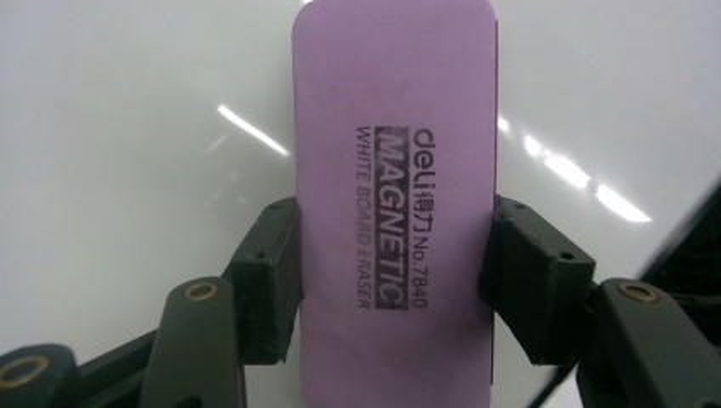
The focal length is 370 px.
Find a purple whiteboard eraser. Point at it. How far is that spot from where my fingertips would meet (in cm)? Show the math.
Where the fingertips would meet: pixel (388, 232), depth ~ 11.2 cm
Purple whiteboard eraser: pixel (393, 56), depth ~ 8.3 cm
Forward = object depth - fingertip depth = 8.3 - 11.2 = -2.9 cm
Right of the fingertips ~ -0.1 cm
Down from the fingertips ~ -4.2 cm
Total distance = sqrt(forward**2 + right**2 + down**2) = sqrt((-2.9)**2 + (-0.1)**2 + (-4.2)**2) = 5.1 cm
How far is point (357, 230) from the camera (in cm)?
8.9
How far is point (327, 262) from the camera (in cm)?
9.1
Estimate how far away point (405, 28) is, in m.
0.08
